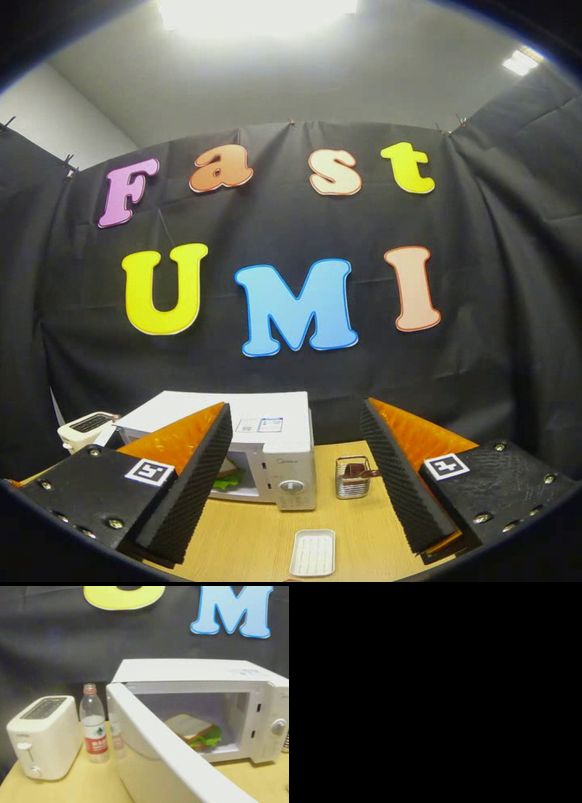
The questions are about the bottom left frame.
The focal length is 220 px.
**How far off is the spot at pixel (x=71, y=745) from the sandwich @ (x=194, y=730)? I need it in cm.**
35.8 cm

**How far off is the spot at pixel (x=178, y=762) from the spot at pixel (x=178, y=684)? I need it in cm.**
28.3 cm

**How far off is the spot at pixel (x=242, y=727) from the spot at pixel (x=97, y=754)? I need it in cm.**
40.6 cm

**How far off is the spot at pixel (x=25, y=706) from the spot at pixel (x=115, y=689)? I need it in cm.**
58.8 cm

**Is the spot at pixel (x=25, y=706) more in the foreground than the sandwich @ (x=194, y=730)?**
no

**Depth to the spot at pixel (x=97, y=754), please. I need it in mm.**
578 mm

